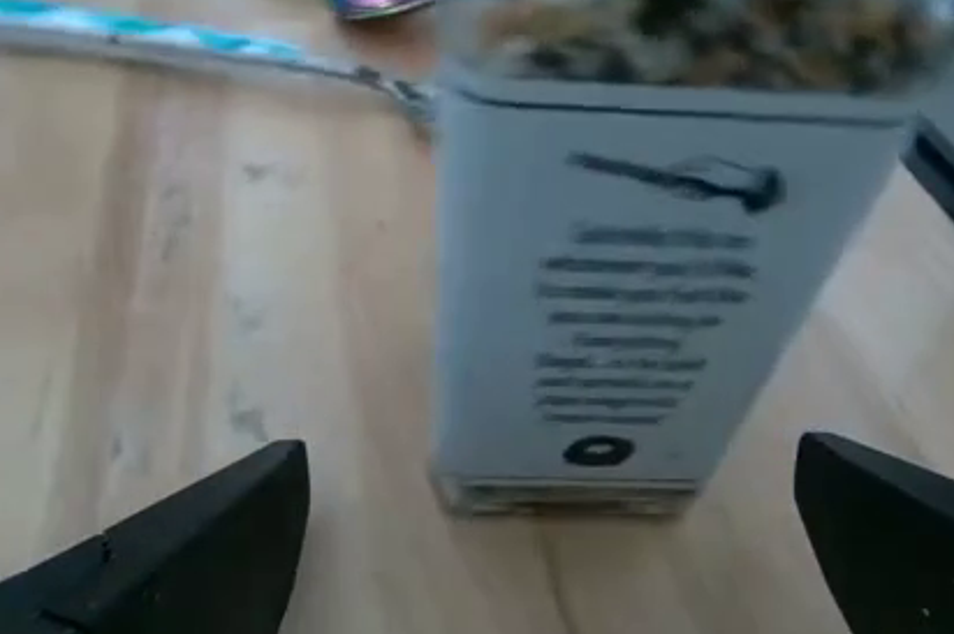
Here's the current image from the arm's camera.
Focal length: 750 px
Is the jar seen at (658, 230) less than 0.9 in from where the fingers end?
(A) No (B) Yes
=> (A)
